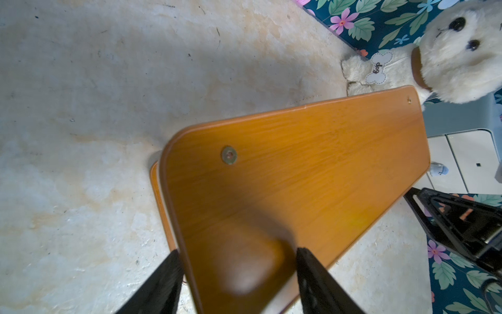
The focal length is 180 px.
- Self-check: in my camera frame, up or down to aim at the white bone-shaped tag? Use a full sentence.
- In the wrist camera frame, the gripper points at the white bone-shaped tag by going up.
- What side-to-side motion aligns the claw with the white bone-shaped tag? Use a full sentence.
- Seen from the wrist camera, the white bone-shaped tag is offset from the fingertips by 0.271m right.
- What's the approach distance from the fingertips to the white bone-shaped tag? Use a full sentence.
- Along where the gripper points, the separation between its tips and the white bone-shaped tag is 0.320m.
